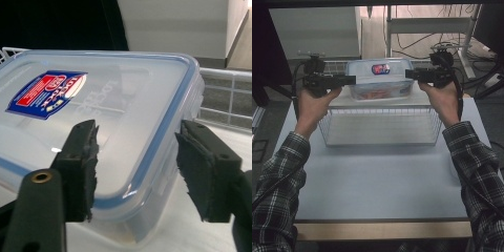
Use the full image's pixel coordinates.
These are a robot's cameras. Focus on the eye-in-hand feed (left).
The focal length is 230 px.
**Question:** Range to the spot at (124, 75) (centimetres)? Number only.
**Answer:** 17.2

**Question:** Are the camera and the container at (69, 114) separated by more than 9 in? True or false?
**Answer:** False

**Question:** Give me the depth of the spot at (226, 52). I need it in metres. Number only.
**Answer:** 1.546

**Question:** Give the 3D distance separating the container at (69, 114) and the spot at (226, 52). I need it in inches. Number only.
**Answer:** 64.4

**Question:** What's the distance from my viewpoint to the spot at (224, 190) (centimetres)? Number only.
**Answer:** 7.5

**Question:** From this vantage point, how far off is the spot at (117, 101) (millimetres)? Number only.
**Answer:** 153

